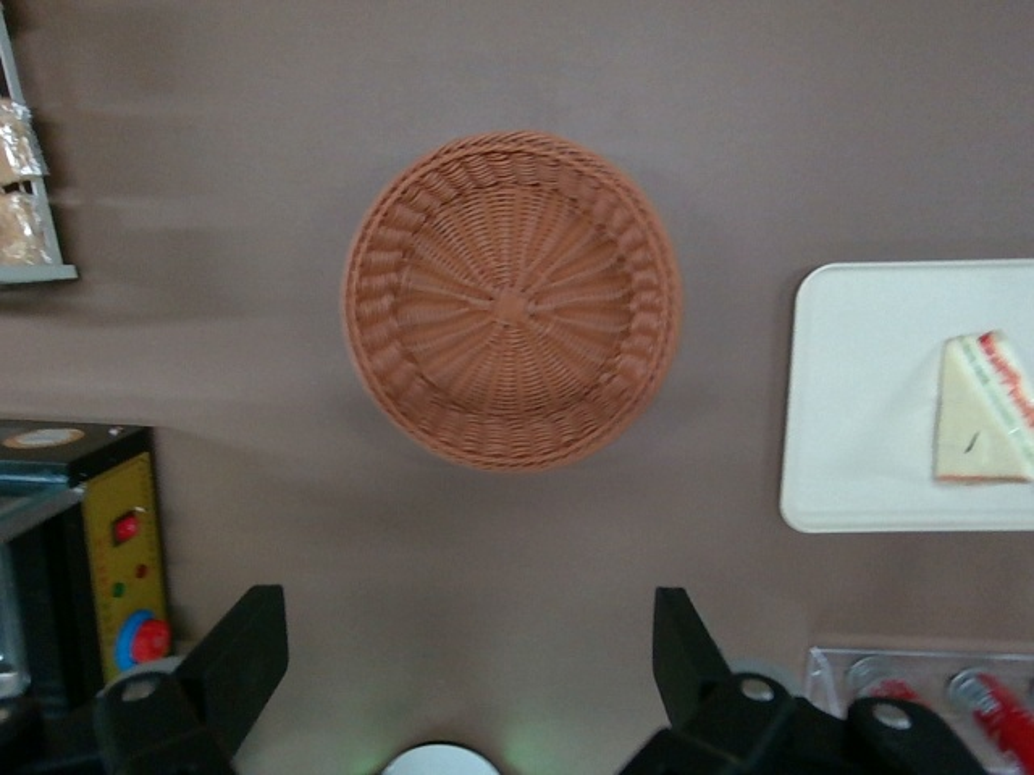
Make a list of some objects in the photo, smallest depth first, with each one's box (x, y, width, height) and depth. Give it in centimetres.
1. gray rack: [0, 3, 78, 283]; 53.9 cm
2. round wicker basket: [343, 132, 339, 338]; 58.4 cm
3. white rectangular tray: [780, 260, 254, 273]; 58.9 cm
4. red soda can: [948, 668, 86, 107]; 60.2 cm
5. clear plastic container: [805, 647, 229, 128]; 65.5 cm

